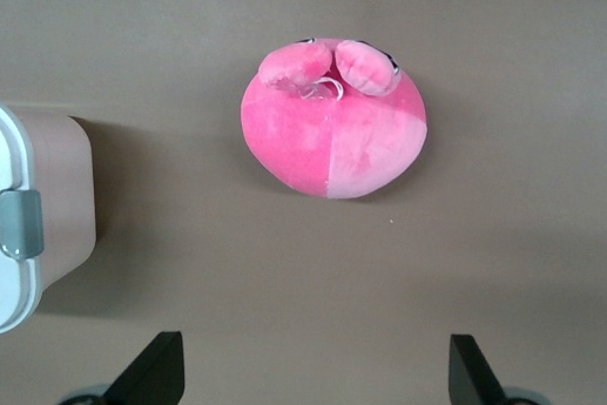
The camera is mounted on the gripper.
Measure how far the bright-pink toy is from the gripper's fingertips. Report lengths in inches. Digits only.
10.1
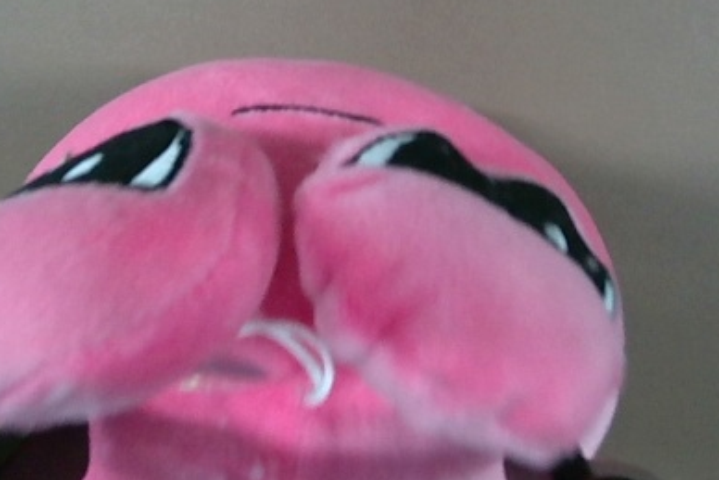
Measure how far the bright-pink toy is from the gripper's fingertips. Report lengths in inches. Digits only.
2.5
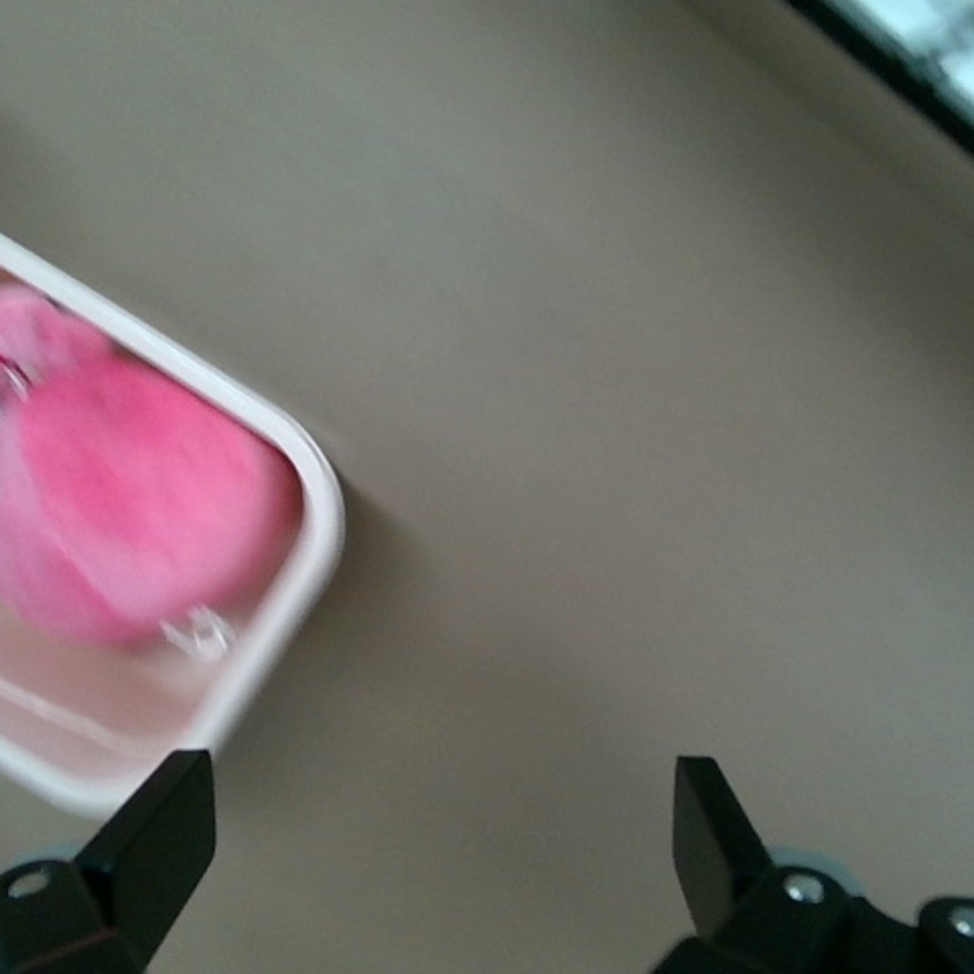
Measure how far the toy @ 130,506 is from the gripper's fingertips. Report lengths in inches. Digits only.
12.1
